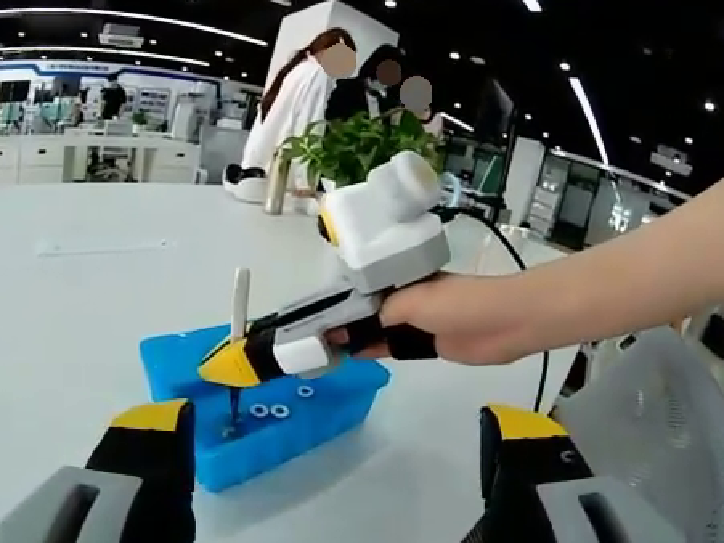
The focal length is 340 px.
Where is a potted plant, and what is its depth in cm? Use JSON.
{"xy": [341, 151], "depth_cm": 73.1}
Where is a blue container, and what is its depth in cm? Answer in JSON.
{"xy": [265, 444], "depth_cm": 17.7}
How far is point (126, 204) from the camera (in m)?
0.70
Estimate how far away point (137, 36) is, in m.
3.64
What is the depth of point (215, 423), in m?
0.22
